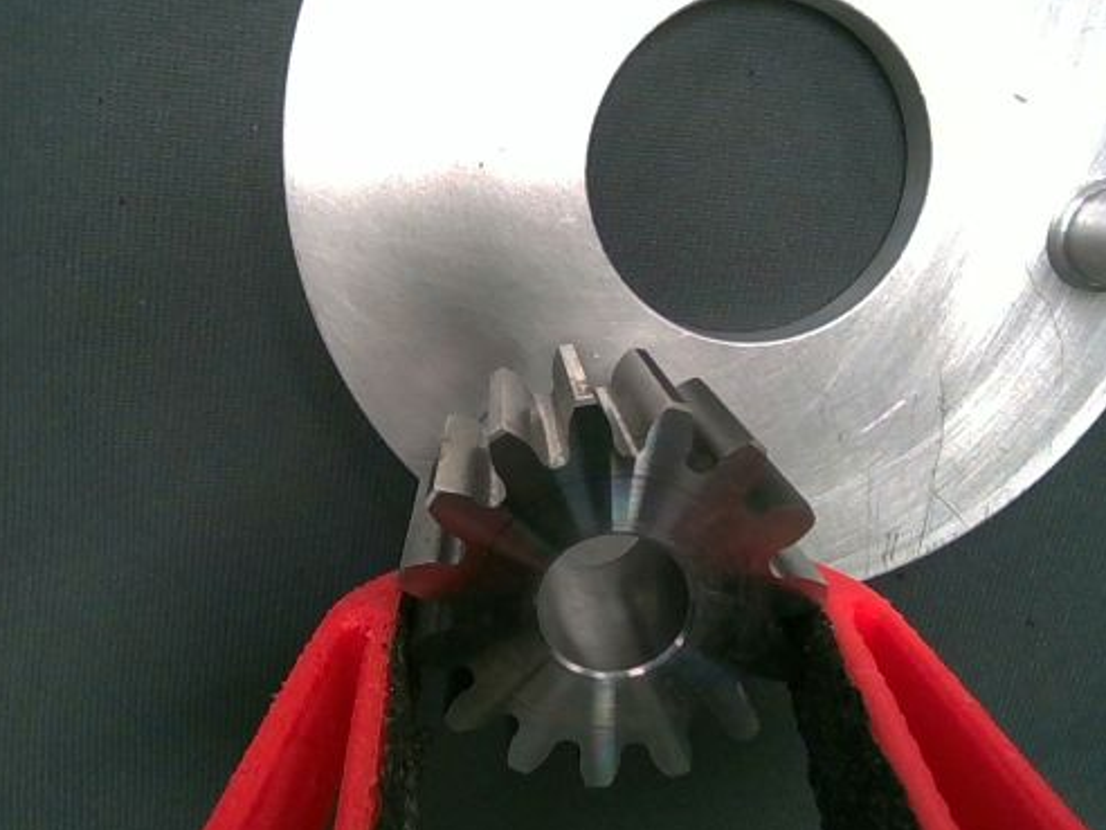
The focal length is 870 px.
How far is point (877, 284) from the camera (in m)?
0.13
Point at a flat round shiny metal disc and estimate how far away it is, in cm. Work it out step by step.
Pixel: (468, 219)
Edges: (286, 206), (1062, 206)
Span in the image = 1062 - 286 = 776 px
Actual span ≈ 10.9 cm
Distance = focal length * actual span / span in the image = 870 * 10.9 / 776 = 12.2 cm
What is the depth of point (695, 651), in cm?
8.6
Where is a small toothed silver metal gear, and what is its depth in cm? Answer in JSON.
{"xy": [608, 565], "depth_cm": 9.1}
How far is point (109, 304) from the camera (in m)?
0.13
